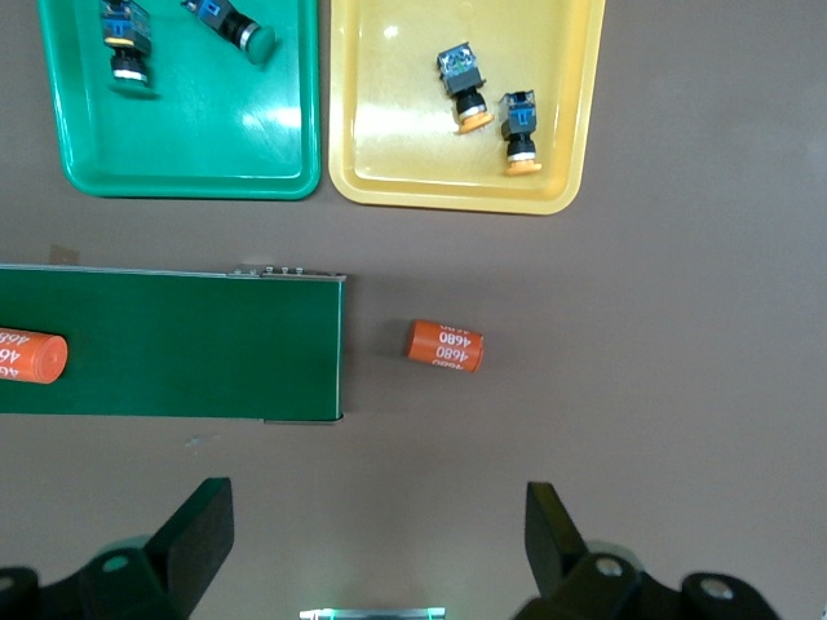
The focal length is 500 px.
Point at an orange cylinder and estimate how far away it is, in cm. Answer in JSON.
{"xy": [32, 355], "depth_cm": 45.3}
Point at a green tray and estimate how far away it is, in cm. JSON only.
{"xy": [228, 129], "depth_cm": 51.5}
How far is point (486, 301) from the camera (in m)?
0.581
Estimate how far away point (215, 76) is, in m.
0.502
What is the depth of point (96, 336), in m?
0.488
